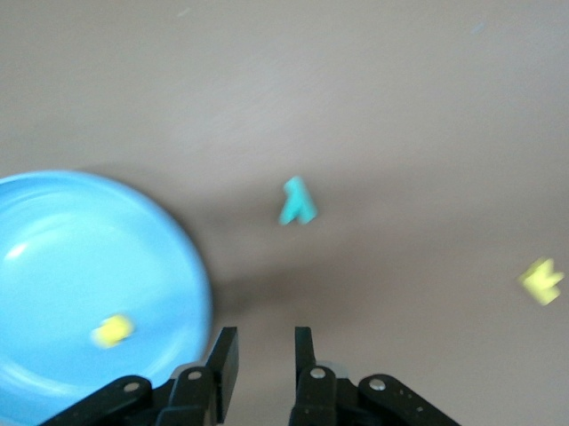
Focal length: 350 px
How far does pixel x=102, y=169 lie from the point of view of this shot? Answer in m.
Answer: 0.250 m
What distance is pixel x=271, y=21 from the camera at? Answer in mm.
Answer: 243 mm
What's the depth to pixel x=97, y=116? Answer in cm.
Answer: 24.4 cm
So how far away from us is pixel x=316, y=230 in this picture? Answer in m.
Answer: 0.271 m
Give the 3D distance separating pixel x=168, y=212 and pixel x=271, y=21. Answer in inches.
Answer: 6.2 in
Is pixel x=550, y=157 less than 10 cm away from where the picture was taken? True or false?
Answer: false
